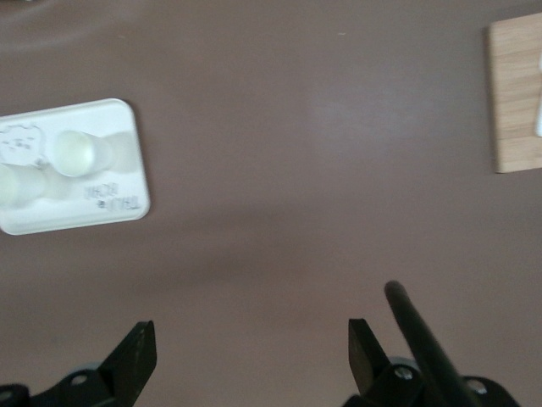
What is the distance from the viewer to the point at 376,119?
1.821 feet

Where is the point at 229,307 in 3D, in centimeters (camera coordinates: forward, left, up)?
(62.3, 8.2, -19.5)

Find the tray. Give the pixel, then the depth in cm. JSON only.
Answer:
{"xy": [77, 215], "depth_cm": 62.1}

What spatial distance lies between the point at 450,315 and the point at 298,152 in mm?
404

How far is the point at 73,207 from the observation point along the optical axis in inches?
24.38

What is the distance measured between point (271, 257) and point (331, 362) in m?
0.234

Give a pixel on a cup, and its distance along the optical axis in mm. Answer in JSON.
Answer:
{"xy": [77, 153], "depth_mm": 537}

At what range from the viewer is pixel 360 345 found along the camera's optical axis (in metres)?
0.125

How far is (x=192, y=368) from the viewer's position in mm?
647

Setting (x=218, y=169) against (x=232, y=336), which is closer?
(x=218, y=169)

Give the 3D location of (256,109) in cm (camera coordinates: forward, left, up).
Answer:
(57.0, 2.9, 16.5)

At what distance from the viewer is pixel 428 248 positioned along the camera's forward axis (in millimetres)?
576

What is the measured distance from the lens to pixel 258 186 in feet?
1.928

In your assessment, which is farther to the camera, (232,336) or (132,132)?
(232,336)

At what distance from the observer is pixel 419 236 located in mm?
575

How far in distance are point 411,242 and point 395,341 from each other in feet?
0.617

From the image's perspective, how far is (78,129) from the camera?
59.7 centimetres

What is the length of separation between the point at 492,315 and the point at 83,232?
30.51 inches
